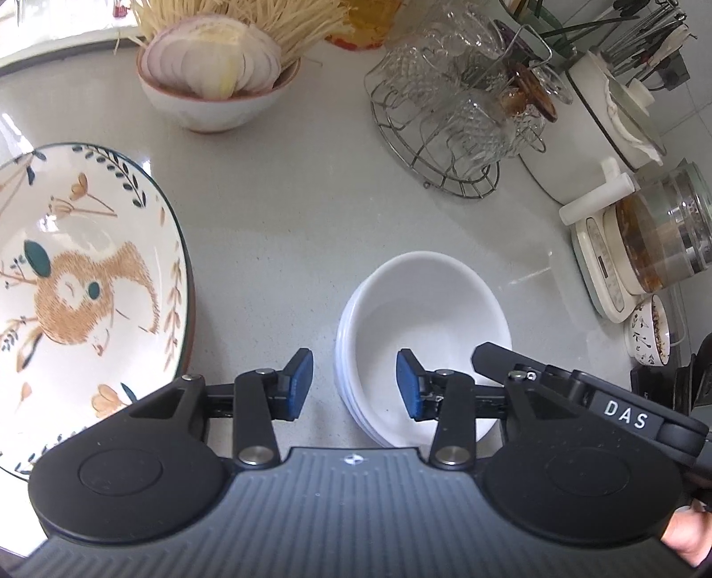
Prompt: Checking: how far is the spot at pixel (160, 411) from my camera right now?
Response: 7.5 cm

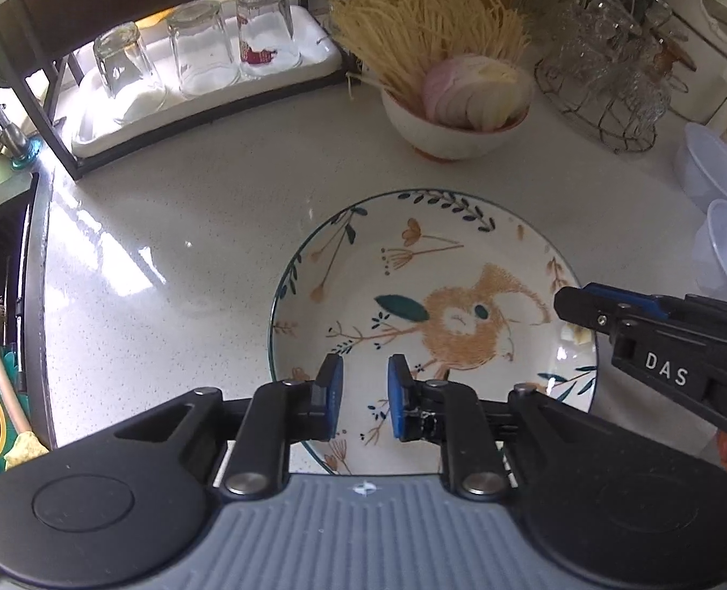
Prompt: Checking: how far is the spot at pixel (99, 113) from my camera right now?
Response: 31.2 cm

